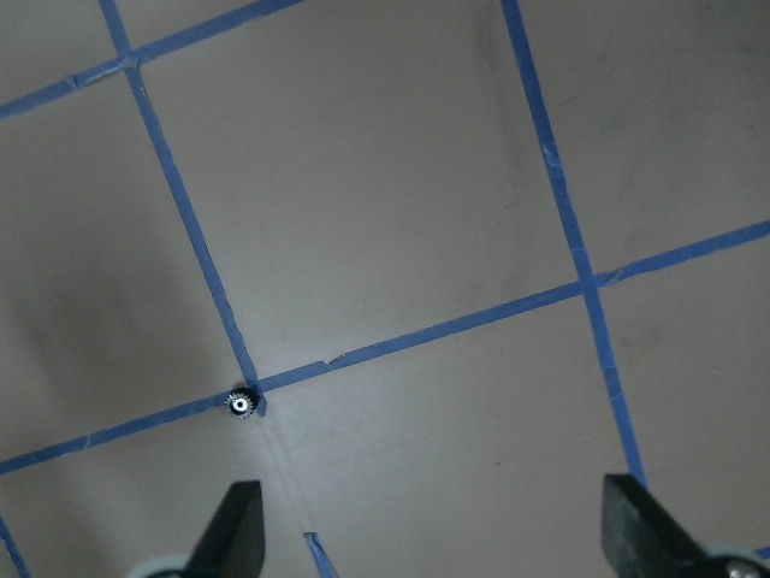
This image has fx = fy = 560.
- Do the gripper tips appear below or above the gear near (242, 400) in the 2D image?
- below
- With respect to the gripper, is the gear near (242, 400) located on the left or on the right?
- left
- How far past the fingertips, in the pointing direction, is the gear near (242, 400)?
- 0.241 metres
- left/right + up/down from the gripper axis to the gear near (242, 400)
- 0.118 metres to the left / 0.050 metres down
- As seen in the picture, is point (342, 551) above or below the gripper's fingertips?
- below
